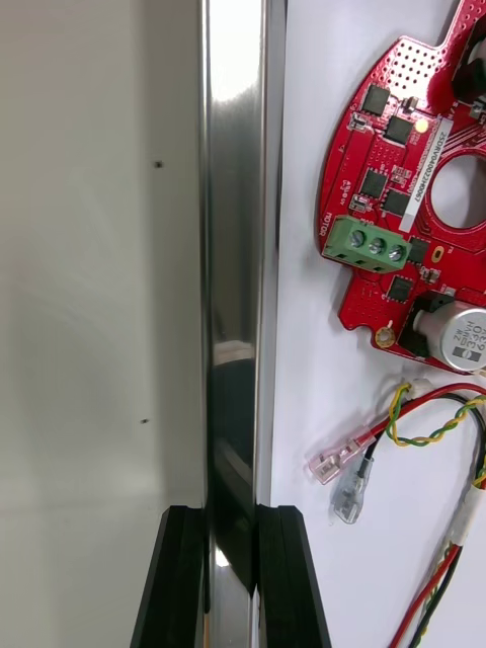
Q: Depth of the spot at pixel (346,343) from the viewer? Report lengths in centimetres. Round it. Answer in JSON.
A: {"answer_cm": 15}
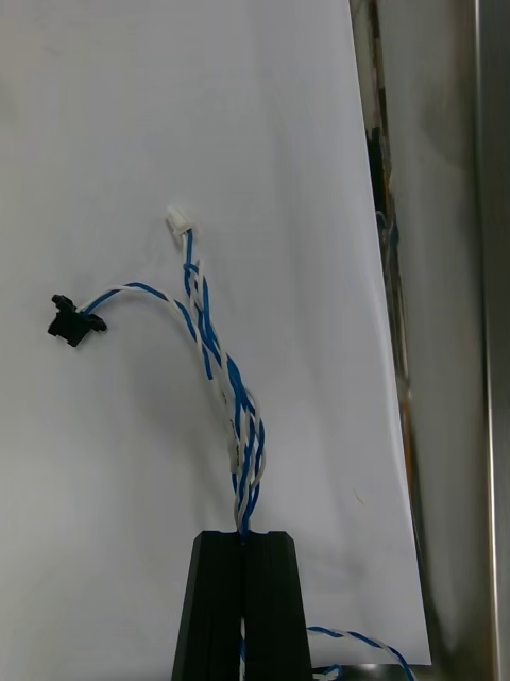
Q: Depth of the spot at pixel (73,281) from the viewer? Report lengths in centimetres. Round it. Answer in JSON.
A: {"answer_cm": 11}
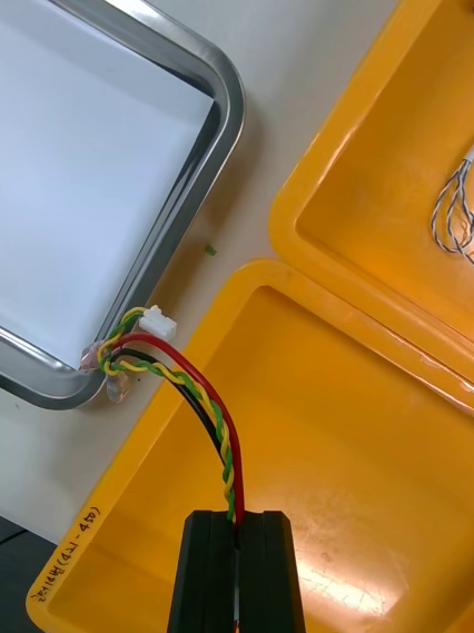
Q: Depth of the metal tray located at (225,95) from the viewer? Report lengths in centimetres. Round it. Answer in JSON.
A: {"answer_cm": 25}
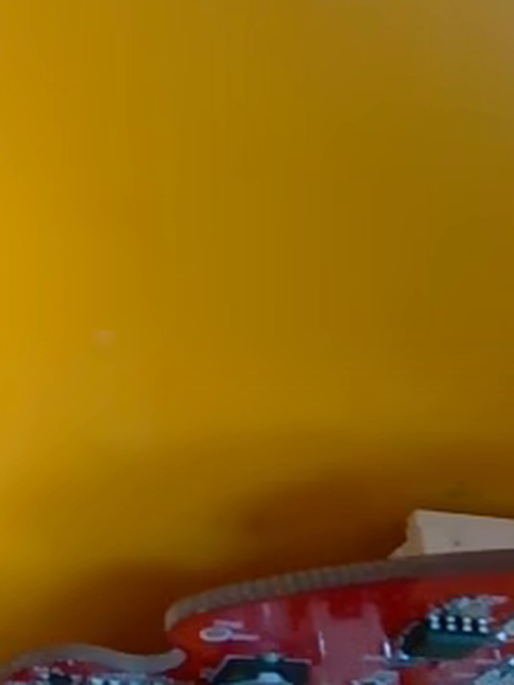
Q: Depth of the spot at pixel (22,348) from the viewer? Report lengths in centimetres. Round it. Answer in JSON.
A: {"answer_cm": 6}
